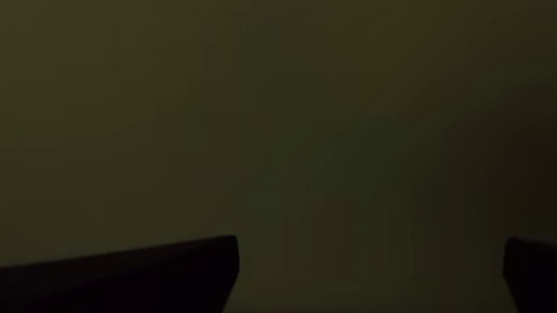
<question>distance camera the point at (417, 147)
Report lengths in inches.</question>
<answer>11.5 inches</answer>
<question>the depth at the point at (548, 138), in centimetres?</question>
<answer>26.5 centimetres</answer>
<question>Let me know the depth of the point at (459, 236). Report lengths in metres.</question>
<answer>0.330 metres</answer>
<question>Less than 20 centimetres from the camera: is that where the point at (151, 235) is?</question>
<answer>no</answer>
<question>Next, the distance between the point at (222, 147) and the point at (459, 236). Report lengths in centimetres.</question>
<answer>19.3 centimetres</answer>
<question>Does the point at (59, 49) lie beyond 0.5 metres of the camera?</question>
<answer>no</answer>
